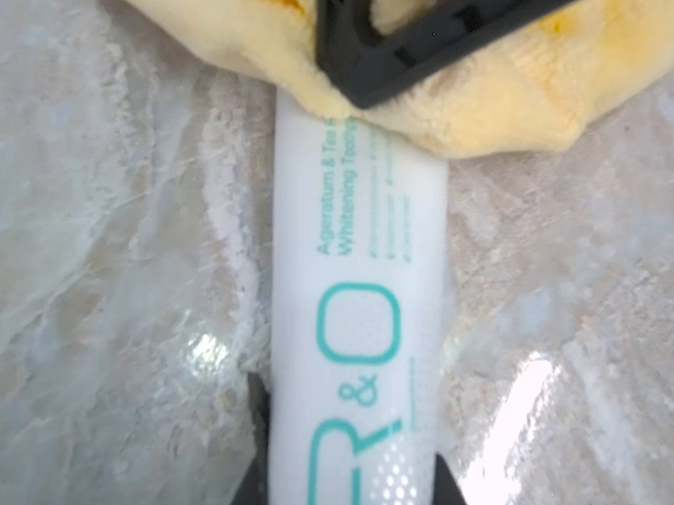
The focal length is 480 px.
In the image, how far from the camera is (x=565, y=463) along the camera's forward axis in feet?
0.368

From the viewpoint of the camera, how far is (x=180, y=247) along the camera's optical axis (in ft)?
0.369

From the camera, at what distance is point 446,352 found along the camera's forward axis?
0.114 meters

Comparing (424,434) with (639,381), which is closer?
(424,434)

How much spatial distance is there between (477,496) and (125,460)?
0.241 ft

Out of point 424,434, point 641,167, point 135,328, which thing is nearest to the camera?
point 424,434

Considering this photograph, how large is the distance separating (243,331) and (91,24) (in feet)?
0.276

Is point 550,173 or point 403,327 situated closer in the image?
point 403,327

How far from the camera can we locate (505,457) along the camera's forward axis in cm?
11.1

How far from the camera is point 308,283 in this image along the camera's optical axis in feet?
0.303

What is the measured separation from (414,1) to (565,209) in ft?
0.221

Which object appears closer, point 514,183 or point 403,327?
point 403,327

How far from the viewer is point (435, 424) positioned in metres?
0.092

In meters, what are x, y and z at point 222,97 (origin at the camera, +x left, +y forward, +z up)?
(0.029, 0.121, 0.038)

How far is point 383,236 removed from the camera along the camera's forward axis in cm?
9.3

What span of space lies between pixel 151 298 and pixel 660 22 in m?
0.128

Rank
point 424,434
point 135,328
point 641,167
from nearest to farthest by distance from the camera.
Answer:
point 424,434 → point 135,328 → point 641,167

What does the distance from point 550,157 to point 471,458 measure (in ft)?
0.242

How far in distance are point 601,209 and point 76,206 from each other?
13.1 centimetres

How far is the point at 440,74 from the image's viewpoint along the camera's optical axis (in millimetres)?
92

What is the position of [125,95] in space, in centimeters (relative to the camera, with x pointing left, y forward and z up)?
(5.3, 11.8, 3.7)

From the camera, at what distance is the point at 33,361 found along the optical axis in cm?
10.5

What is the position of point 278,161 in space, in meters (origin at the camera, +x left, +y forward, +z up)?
(0.013, 0.104, 0.019)
